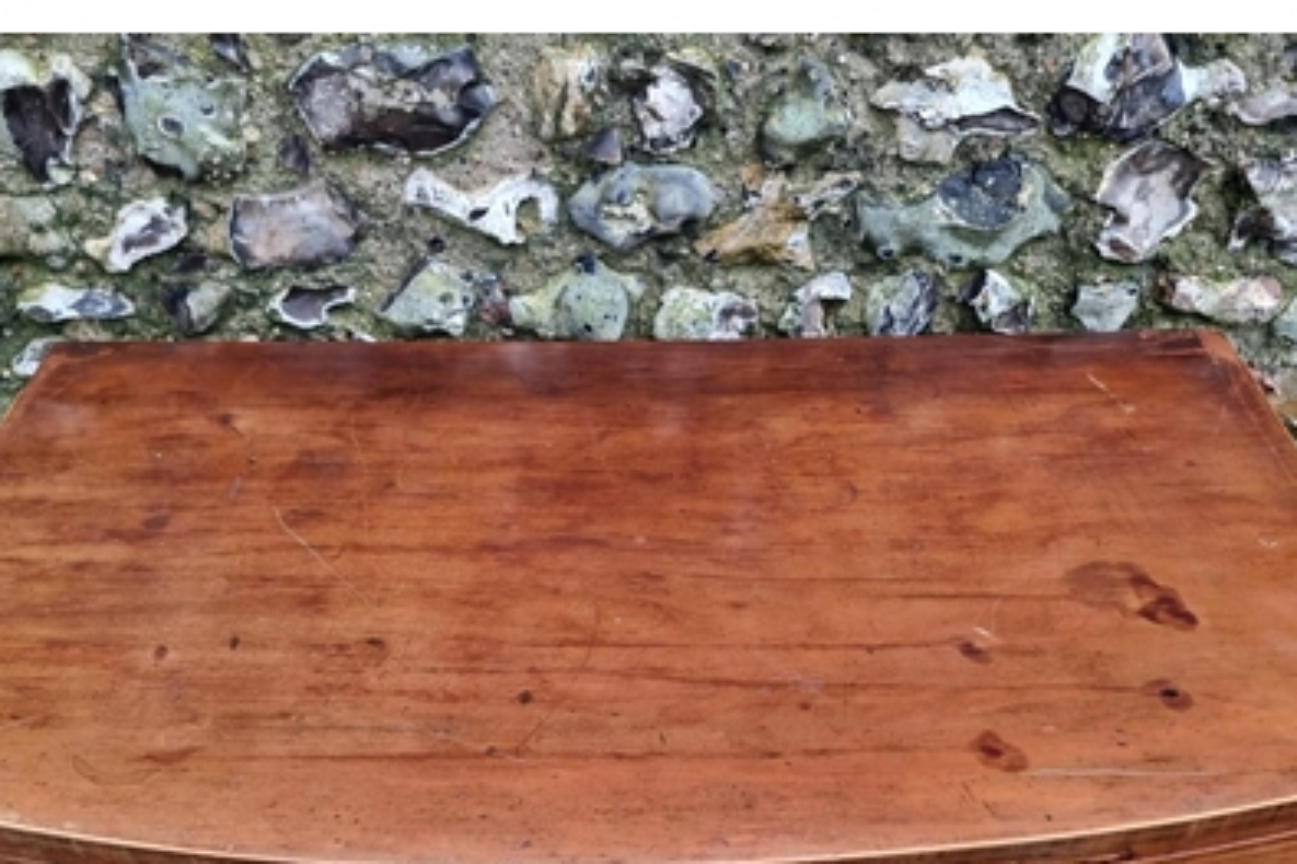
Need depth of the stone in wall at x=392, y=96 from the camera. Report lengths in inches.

58.9 in

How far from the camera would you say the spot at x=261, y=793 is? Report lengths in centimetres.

121.3 cm

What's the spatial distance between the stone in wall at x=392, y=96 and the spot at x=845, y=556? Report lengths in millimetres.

561 mm

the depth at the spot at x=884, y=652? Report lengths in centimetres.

128.0 cm

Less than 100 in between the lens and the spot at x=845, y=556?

Yes

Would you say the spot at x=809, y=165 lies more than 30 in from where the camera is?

Yes

